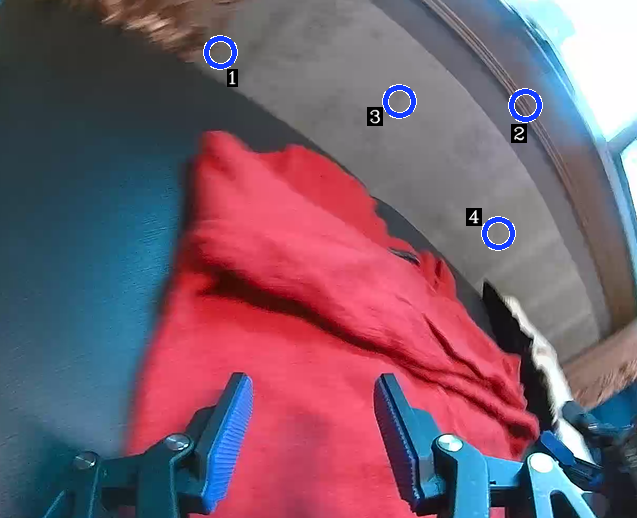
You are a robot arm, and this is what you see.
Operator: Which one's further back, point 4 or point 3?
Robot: point 4
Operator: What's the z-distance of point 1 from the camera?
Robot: 44.1 cm
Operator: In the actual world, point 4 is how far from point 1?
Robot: 62.7 cm
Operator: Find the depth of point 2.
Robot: 45.0 cm
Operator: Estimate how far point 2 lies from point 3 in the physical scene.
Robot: 24.2 cm
